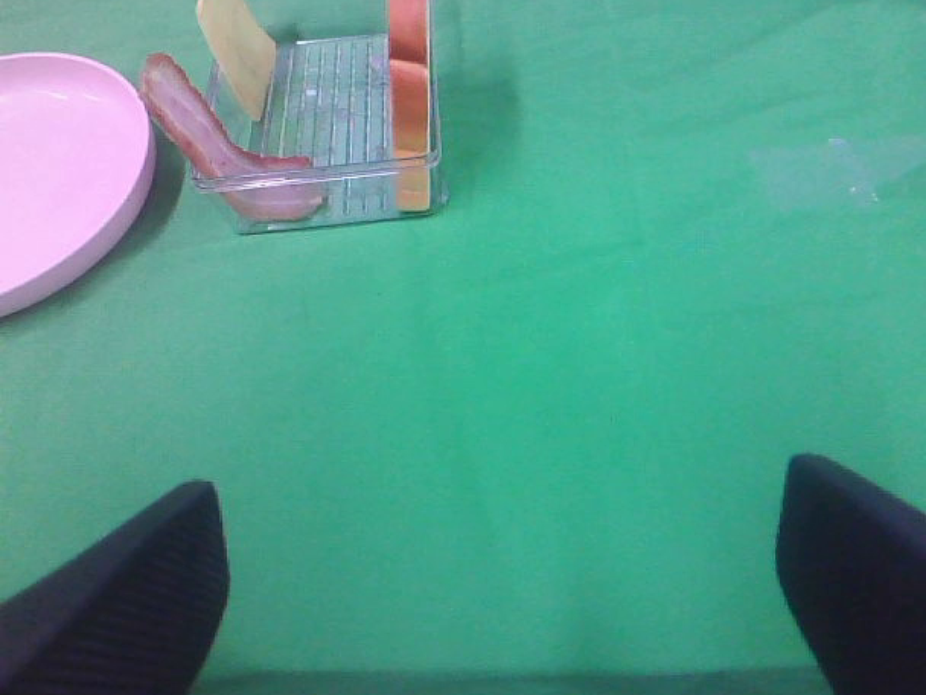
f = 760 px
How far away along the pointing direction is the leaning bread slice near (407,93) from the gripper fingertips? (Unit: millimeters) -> 281 mm
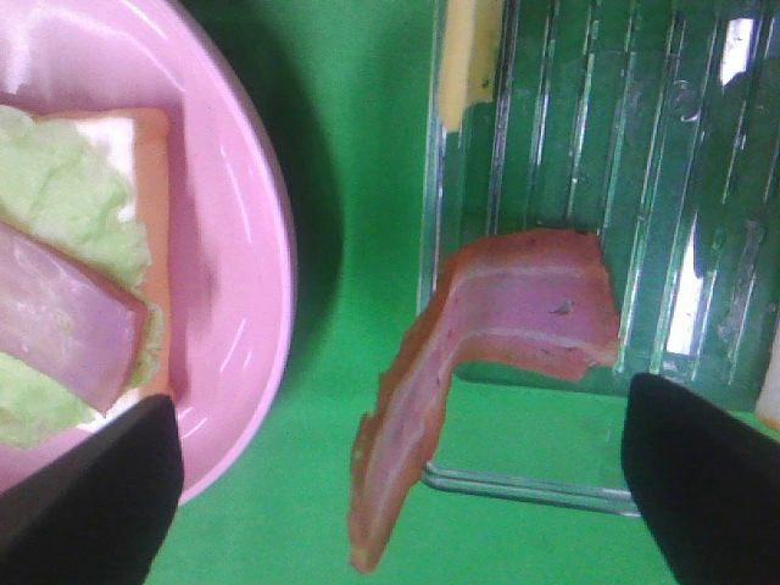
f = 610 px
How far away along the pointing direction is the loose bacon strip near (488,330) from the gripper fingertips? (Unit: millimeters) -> 74 mm
